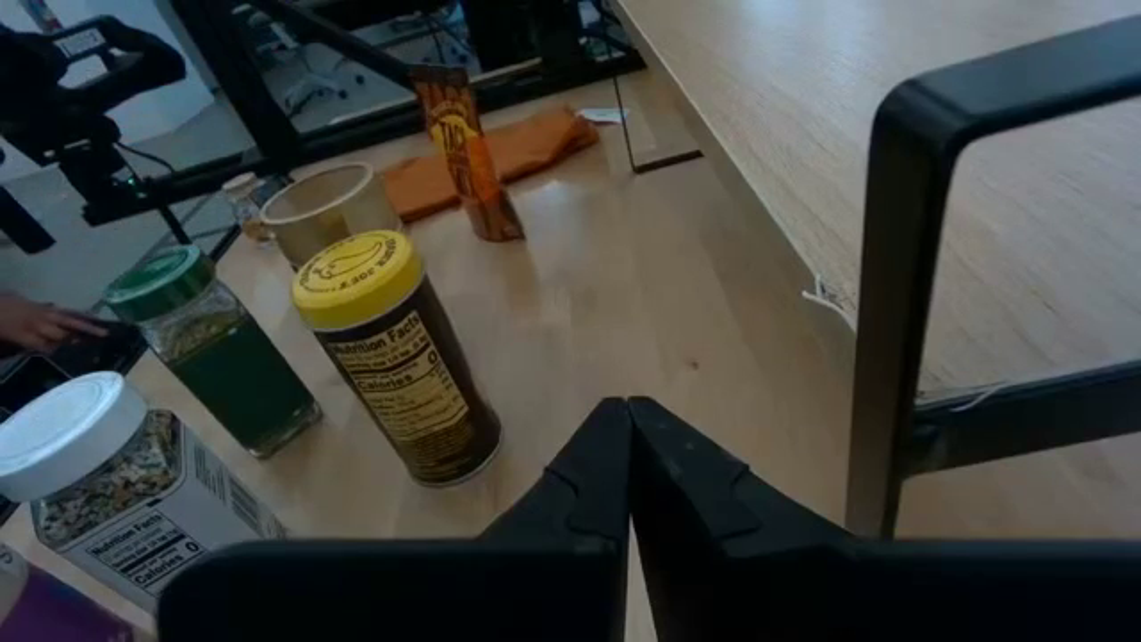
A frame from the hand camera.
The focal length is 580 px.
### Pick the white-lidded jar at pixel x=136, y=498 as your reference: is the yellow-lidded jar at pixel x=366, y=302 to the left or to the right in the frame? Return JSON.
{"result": "right"}

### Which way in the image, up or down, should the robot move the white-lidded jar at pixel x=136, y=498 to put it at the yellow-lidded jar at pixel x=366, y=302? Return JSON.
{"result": "up"}

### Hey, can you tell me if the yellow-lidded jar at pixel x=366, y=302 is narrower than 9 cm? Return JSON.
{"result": true}

